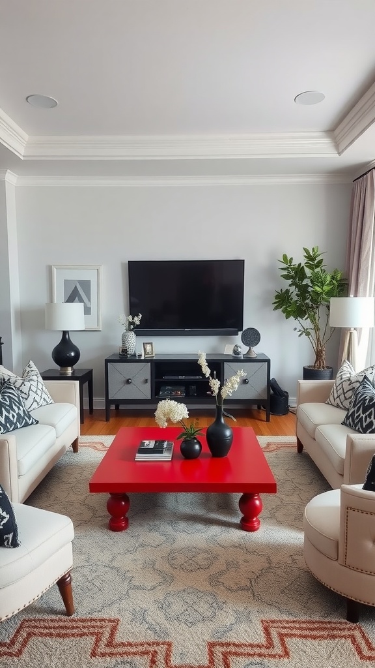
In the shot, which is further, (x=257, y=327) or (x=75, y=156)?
(x=257, y=327)

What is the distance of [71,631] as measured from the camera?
1644 millimetres

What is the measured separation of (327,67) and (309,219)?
206cm

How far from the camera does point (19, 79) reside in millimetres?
2932

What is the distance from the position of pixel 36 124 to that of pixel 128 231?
1416mm

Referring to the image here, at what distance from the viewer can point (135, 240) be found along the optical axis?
477 cm

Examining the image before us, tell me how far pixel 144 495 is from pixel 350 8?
3.00 m

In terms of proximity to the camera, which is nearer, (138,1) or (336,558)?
(336,558)

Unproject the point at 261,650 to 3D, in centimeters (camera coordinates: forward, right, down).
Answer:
(155, 27, 114)

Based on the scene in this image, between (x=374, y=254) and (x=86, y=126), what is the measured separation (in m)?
2.89

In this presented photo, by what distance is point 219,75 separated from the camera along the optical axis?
113 inches

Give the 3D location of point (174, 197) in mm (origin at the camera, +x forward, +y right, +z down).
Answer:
(4723, -140, -1496)

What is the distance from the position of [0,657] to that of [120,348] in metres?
3.22

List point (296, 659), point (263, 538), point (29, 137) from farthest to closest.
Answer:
point (29, 137) → point (263, 538) → point (296, 659)

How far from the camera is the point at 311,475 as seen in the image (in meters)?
3.07

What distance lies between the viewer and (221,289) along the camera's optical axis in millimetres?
4746

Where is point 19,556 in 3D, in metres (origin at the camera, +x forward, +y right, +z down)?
(1.51, -0.59, 0.78)

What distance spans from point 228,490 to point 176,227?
322 centimetres

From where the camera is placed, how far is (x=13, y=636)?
162 centimetres

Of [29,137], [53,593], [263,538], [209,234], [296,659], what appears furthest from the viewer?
[209,234]

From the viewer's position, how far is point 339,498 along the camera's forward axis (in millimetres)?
2021

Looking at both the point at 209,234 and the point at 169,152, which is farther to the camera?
the point at 209,234

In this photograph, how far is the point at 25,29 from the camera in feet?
7.84
